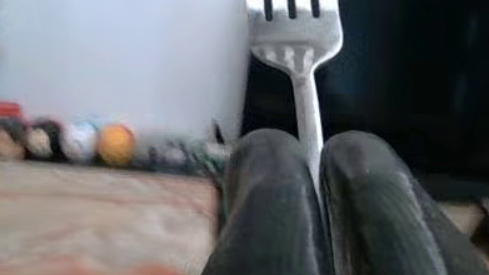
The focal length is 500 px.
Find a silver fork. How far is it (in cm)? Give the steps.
Location: (300, 43)
Edges: (252, 45), (342, 35)
Apparent size = √((342 − 252)² + (45 − 35)²) = 91 px
Physical size ≈ 2.2 cm
Depth = focal length × physical size / apparent size = 500 × 2.2 / 91 = 12.1 cm
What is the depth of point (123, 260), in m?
0.525
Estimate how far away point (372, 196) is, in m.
0.072
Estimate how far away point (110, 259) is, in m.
0.524
